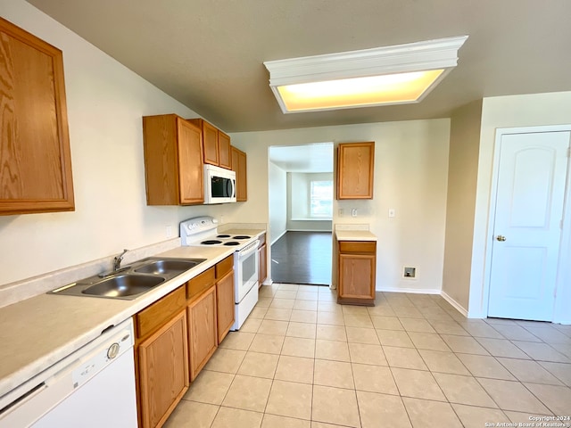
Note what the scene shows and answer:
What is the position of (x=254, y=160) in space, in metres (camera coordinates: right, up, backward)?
(-0.49, 0.86, -3.58)

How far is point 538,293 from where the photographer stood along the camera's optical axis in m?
2.46

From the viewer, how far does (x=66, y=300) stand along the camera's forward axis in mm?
1156

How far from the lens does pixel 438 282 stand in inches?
126

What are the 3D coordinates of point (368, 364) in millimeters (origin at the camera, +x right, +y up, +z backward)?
(706, -1272, -1898)

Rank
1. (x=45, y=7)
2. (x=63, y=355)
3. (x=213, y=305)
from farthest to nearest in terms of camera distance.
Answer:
1. (x=213, y=305)
2. (x=45, y=7)
3. (x=63, y=355)

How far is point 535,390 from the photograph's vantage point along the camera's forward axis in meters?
1.62

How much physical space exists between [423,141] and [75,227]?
3.80 meters

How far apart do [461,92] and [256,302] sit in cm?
331

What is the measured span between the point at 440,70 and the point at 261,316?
2884mm

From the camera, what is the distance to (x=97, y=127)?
1.58 meters

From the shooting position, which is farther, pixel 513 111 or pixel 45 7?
pixel 513 111

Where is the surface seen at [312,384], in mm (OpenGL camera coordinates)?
(205, -1290, -1694)

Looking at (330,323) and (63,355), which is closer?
(63,355)

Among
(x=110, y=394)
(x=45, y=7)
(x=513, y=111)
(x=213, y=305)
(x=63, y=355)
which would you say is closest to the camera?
(x=63, y=355)

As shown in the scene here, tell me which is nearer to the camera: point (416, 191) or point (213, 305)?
point (213, 305)

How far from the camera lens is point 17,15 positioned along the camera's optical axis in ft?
3.90

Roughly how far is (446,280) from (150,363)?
3.49m

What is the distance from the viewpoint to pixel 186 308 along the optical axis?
1550mm

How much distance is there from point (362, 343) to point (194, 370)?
1514mm

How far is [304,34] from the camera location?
1.46 metres

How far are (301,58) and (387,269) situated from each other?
2943mm

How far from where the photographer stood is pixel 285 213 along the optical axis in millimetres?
9008
